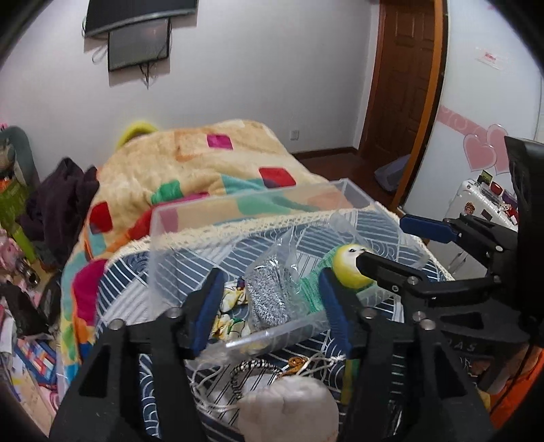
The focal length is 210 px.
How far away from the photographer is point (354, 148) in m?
2.169

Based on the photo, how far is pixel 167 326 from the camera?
0.222ft

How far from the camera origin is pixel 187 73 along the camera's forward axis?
100.9 cm

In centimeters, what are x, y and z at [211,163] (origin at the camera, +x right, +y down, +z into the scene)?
(-16.7, -15.7, 54.7)

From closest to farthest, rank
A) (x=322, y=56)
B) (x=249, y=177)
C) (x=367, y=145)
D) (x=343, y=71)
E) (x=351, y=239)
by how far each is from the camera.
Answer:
1. (x=351, y=239)
2. (x=249, y=177)
3. (x=322, y=56)
4. (x=343, y=71)
5. (x=367, y=145)

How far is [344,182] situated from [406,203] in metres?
1.232

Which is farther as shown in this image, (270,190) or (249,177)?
(249,177)

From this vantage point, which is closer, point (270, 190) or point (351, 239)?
point (270, 190)

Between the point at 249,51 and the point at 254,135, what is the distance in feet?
3.030

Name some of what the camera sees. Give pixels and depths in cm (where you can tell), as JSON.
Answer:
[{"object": "clear plastic bin", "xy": [238, 204]}, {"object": "bracelet", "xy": [258, 364]}, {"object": "white fluffy ball", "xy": [289, 408]}, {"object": "bagged grey speckled cloth", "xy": [267, 299], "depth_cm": 16.5}]

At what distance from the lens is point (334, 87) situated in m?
1.587

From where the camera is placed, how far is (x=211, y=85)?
114.7 cm

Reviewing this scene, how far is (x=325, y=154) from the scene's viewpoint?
6.727 ft

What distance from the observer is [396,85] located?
4.524ft

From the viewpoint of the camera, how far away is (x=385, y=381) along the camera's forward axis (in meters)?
0.042

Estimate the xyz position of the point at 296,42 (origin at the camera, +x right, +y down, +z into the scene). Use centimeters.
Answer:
(18.7, -136.2, 116.3)

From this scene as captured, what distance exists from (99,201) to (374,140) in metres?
2.252

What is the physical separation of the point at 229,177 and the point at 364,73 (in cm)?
208.2
